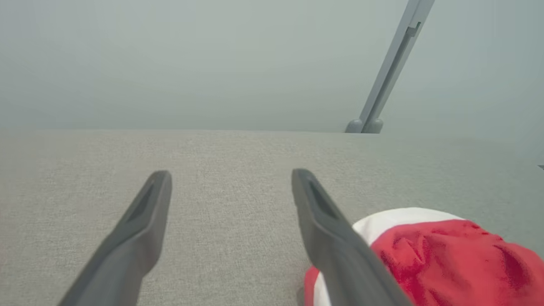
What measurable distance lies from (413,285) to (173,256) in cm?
17.8

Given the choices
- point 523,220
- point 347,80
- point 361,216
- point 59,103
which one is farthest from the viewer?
point 347,80

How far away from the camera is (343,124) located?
0.885m

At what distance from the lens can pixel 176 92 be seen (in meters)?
0.686

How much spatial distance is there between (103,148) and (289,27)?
49.3 centimetres

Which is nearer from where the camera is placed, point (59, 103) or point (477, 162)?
point (477, 162)

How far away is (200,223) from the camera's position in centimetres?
28.2

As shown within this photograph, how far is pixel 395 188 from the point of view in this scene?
407 mm

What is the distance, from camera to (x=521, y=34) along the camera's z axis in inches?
35.03

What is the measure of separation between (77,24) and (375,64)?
684 millimetres

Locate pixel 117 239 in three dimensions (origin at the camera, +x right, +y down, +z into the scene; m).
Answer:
(-0.038, 0.022, 0.071)

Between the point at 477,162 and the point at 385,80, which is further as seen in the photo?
the point at 385,80

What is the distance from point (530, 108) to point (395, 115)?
0.525m

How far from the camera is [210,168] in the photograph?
0.355 m

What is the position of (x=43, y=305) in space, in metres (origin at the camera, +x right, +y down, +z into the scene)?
(-0.159, 0.107, 0.191)

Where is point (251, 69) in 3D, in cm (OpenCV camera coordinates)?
(-4.7, -19.3, 70.9)

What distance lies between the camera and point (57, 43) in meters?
0.554

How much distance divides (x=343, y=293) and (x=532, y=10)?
110.8cm

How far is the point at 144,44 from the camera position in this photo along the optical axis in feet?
1.990

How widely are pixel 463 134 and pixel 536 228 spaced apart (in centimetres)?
72.4

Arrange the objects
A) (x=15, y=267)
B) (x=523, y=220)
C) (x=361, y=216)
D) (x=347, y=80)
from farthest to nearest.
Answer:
(x=347, y=80), (x=523, y=220), (x=361, y=216), (x=15, y=267)

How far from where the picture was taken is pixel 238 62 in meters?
0.691

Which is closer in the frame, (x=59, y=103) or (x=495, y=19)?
(x=59, y=103)
